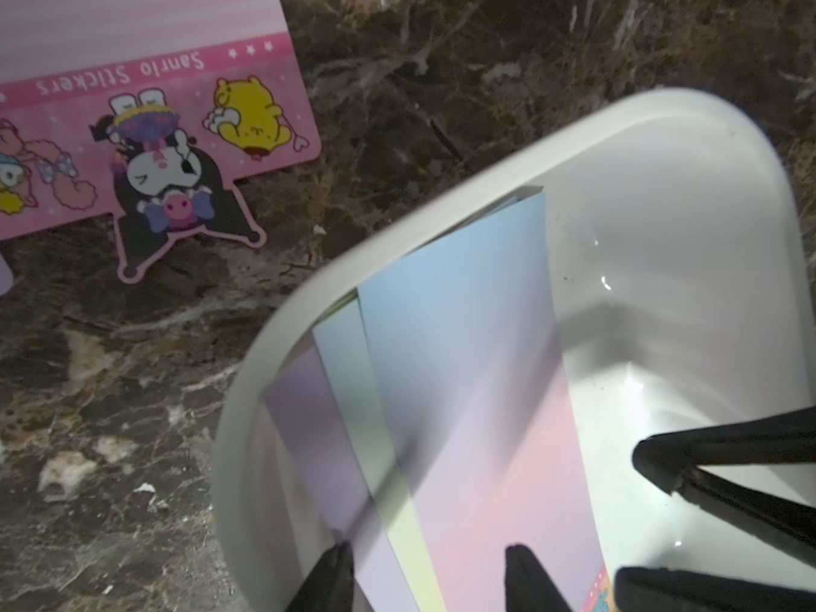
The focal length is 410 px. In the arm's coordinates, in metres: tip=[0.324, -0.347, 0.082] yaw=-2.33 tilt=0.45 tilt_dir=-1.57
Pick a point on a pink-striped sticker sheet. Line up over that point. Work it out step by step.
Pink-striped sticker sheet: at (113, 97)
Spot straight below the gripper: (364, 445)
Offset right in the image ≈ -0.068 m
Offset up in the image ≈ 0.108 m
Image right, in the arm's axes = (cos(yaw), sin(yaw)) = (cos(-2.33), sin(-2.33)) = (-0.688, -0.725)
Image up, in the arm's axes = (-sin(yaw), cos(yaw)) = (0.725, -0.688)
Move = offset right * image right + offset up * image up = -0.068 * (-0.688, -0.725) + 0.108 * (0.725, -0.688) = (0.125, -0.025) m
New position = tip + move = (0.324, -0.347) + (0.125, -0.025) = (0.449, -0.372) m
Length of the move = sqrt(0.125^2 + (-0.025)^2) = 0.127 m
Lined up to begin with (within 0.02 m)? 0.127 >= 0.02, so no
